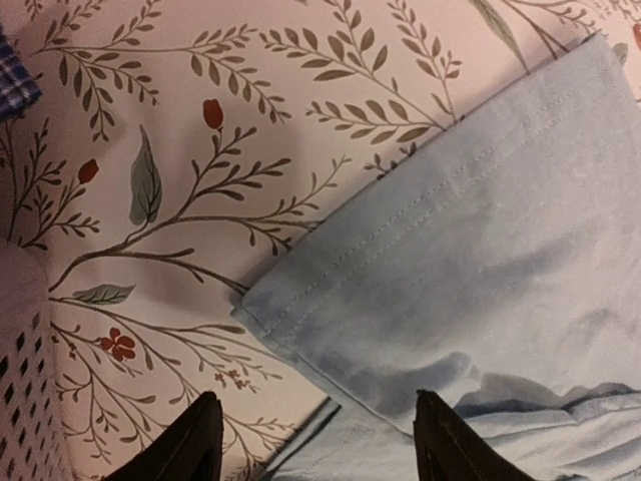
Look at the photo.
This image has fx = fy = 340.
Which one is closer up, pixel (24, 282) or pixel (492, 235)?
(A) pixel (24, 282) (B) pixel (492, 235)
A
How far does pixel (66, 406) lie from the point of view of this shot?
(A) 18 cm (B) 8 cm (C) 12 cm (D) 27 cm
C
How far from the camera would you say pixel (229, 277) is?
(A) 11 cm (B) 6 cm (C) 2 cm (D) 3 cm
A
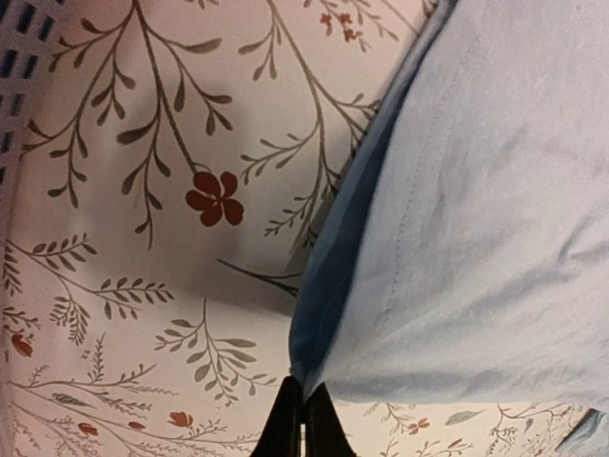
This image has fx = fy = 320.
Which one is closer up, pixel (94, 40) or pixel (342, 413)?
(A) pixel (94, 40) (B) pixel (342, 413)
A
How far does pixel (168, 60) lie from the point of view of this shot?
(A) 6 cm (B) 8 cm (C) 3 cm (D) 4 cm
B
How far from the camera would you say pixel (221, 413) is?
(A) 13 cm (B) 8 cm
A
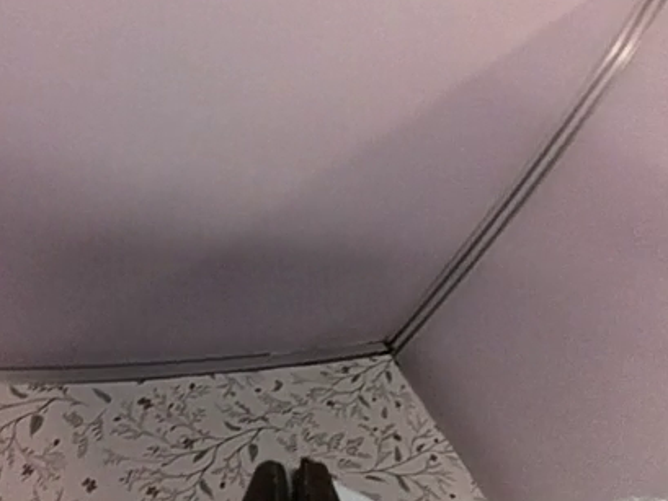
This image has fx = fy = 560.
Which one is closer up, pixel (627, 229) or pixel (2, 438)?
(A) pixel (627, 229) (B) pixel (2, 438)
B
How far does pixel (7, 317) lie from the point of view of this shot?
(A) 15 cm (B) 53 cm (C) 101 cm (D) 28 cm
B
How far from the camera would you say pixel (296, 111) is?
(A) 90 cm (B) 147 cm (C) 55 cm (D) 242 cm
C
